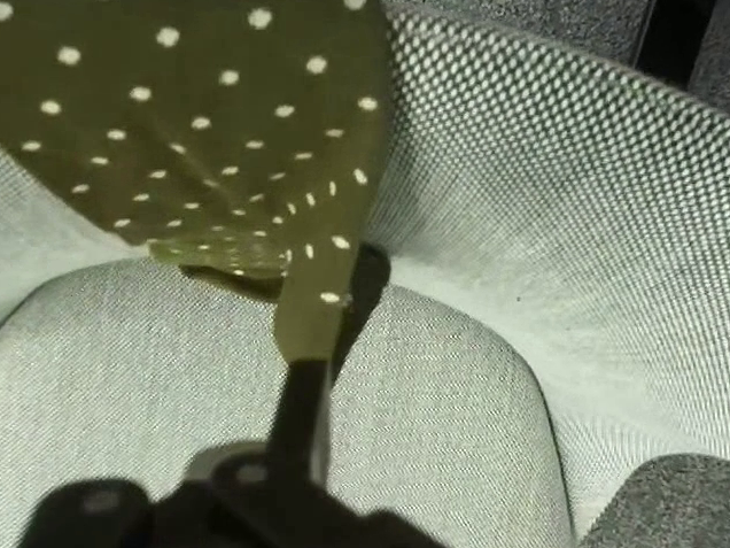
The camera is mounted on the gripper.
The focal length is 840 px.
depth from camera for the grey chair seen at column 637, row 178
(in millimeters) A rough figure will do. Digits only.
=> 199
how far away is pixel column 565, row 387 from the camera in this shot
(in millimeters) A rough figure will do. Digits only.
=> 527
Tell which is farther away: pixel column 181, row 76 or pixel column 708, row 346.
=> pixel column 708, row 346
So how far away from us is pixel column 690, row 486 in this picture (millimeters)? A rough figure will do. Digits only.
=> 1150
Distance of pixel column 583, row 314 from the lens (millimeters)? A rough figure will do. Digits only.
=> 302
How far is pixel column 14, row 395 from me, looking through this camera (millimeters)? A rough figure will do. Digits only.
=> 529
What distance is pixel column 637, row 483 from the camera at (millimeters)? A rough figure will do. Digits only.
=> 1146
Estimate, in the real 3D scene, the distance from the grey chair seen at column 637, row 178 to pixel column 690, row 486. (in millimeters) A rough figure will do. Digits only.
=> 1075
